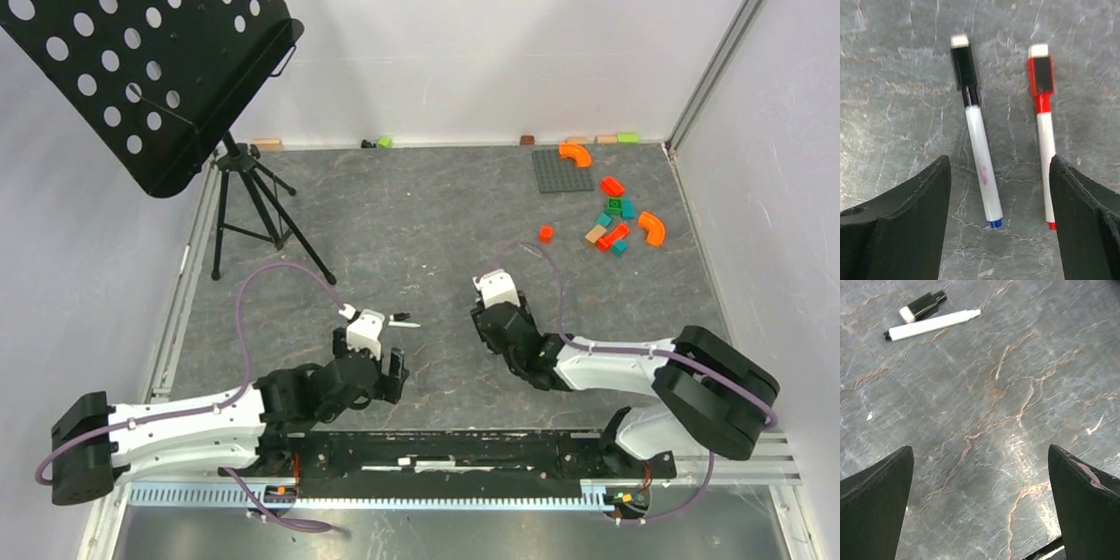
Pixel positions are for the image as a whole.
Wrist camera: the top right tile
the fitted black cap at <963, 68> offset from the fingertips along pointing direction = 1.7 inches.
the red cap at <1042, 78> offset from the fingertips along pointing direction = 1.8 inches.
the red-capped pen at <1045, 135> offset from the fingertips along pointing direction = 0.9 inches.
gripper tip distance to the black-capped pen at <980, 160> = 0.6 inches.
